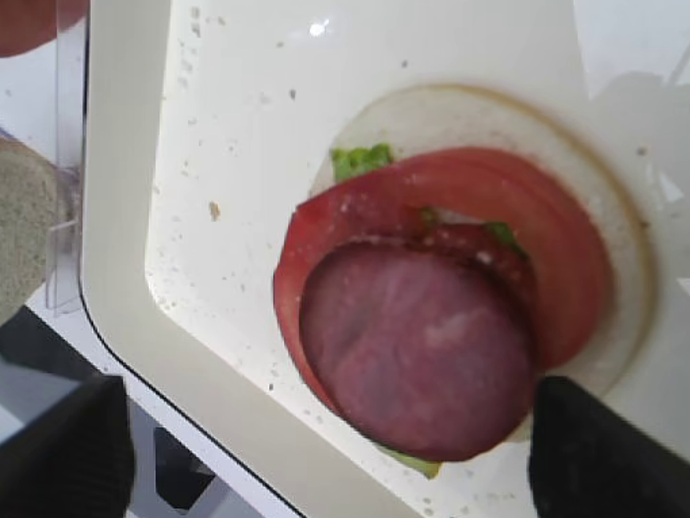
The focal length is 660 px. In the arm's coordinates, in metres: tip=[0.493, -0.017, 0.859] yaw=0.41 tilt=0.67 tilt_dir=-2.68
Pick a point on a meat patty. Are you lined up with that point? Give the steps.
Meat patty: pixel (417, 342)
Going straight down, the gripper lands at: (441, 336)
Offset right in the image: about -0.006 m
Offset up in the image: about -0.003 m
Image right, in the arm's axes = (cos(yaw), sin(yaw)) = (cos(0.41), sin(0.41)) = (0.917, 0.399)
Image up, in the arm's axes = (-sin(yaw), cos(yaw)) = (-0.399, 0.917)
Move = offset right * image right + offset up * image up = -0.006 * (0.917, 0.399) + (-0.003) * (-0.399, 0.917) = (-0.004, -0.005) m
Goal = tip + move = (0.493, -0.017) + (-0.004, -0.005) = (0.489, -0.022) m
Distance to move = sqrt((-0.004)^2 + (-0.005)^2) = 0.006 m
Lined up (within 0.02 m)? 0.006 < 0.02, so yes
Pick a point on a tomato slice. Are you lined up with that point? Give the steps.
Tomato slice: pixel (474, 183)
Going straight down, the gripper lands at: (441, 336)
Offset right in the image: about -0.002 m
Offset up in the image: about 0.033 m
Image right, in the arm's axes = (cos(yaw), sin(yaw)) = (cos(0.41), sin(0.41)) = (0.917, 0.399)
Image up, in the arm's axes = (-sin(yaw), cos(yaw)) = (-0.399, 0.917)
Move = offset right * image right + offset up * image up = -0.002 * (0.917, 0.399) + 0.033 * (-0.399, 0.917) = (-0.015, 0.029) m
Goal = tip + move = (0.493, -0.017) + (-0.015, 0.029) = (0.478, 0.012) m
Distance to move = sqrt((-0.015)^2 + 0.029^2) = 0.033 m
Lined up (within 0.02 m)? 0.033 >= 0.02, so no
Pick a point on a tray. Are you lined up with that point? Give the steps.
Tray: pixel (257, 45)
Going straight down, the gripper lands at: (441, 336)
Offset right in the image: about -0.085 m
Offset up in the image: about 0.053 m
Image right, in the arm's axes = (cos(yaw), sin(yaw)) = (cos(0.41), sin(0.41)) = (0.917, 0.399)
Image up, in the arm's axes = (-sin(yaw), cos(yaw)) = (-0.399, 0.917)
Move = offset right * image right + offset up * image up = -0.085 * (0.917, 0.399) + 0.053 * (-0.399, 0.917) = (-0.099, 0.015) m
Goal = tip + move = (0.493, -0.017) + (-0.099, 0.015) = (0.394, -0.002) m
Distance to move = sqrt((-0.099)^2 + 0.015^2) = 0.100 m
Lined up (within 0.02 m)? 0.100 >= 0.02, so no
